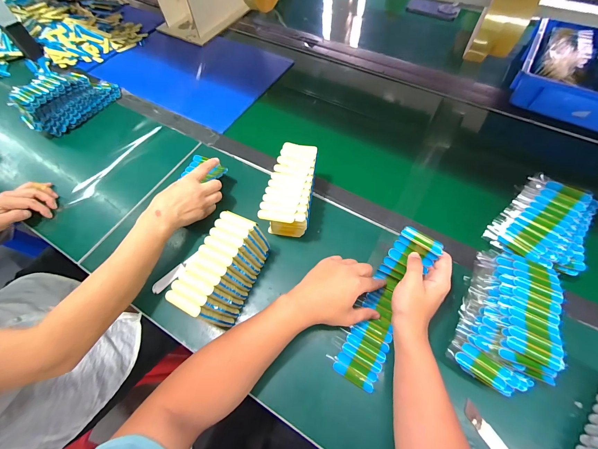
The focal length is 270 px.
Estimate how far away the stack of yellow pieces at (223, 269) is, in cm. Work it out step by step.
Endpoints: (252, 220), (193, 317)
Real size ≈ 18.1 cm
Size in pixels = √((252 - 193)² + (317 - 220)²) = 114 px
Depth = focal length · real size / size in pixels = 270 · 18.1 / 114 = 42.9 cm
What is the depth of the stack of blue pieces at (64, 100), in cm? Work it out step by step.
Endpoints: (29, 127), (115, 84)
Real size ≈ 23.4 cm
Size in pixels = √((115 - 29)² + (127 - 84)²) = 96 px
Depth = focal length · real size / size in pixels = 270 · 23.4 / 96 = 65.8 cm
